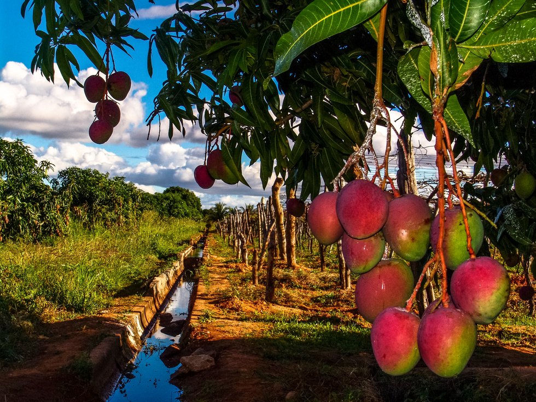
Does the camera see the green and red mango at pixel column 446, row 339 at a greater distance than the surface at column 350, row 123? No.
Based on this photo, what's the distance between the mango leaf at pixel column 418, row 94 and the green and red mango at pixel column 446, row 339? Round it. Don't use digits. Thirty-eight centimetres.
what depth is the mango leaf at pixel column 418, row 94 at
Round it. Don't use digits. Ninety-three centimetres.
Let me know the depth of the surface at column 366, row 187. Round it. Don't use digits. Ninety-three centimetres.
I'd like the distance from the camera to the surface at column 41, row 3. Round it. Don't use digits. One hundred seventeen centimetres.
Please estimate how far the surface at column 366, row 187 lies from the surface at column 41, row 3. Round it. Don't use digits. Seventy-five centimetres.
please estimate depth for the surface at column 425, row 219
Round it. Don't use digits. Ninety-four centimetres.
Please give distance of the surface at column 350, row 123 from the surface at column 425, row 219. Round it. Don't use digits. Thirty-three centimetres.
